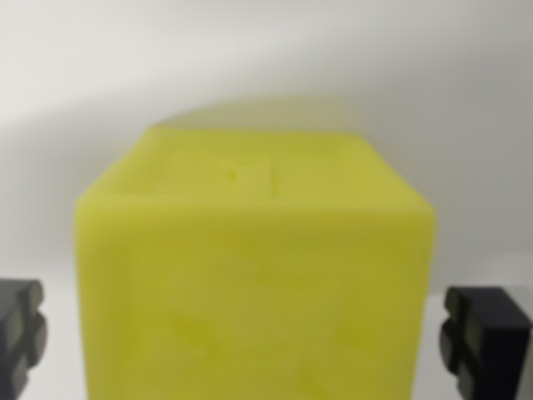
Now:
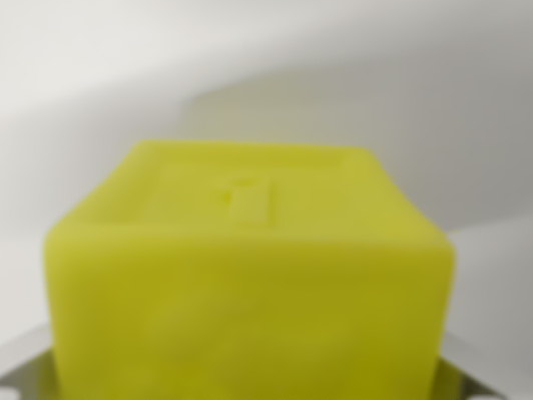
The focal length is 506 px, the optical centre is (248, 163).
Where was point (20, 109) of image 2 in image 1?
out of view
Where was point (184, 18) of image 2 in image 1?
[169, 16]
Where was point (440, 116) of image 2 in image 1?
[479, 136]
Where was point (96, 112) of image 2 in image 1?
[63, 131]
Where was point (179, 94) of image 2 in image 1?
[164, 109]
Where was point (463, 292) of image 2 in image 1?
hidden
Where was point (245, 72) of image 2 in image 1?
[244, 82]
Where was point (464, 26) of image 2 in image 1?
[511, 27]
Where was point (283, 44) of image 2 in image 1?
[289, 48]
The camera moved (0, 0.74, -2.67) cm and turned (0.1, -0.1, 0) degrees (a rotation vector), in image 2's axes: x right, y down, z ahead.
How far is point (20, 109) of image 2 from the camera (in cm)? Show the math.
In image 1: out of view, so can't triangulate
Depth ≈ 15.4 cm
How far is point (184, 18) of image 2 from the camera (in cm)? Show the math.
In image 1: (169, 16)
Lens distortion: small
With the camera's turn undone = (169, 16) rotated by (-0.1, 0.1, 0) degrees = (170, 17)
Disparity in x = 170 - 184 = -14 px
Pixels from centre = 170 - 248 = -78 px
Depth = (focal length × move right - pixels from centre × move ahead) / disparity = (506 × 0 - (-78) × (-2.67)) / (-14) = (0 - 208.26) / (-14) = -208.26 / (-14) = 14.9 cm
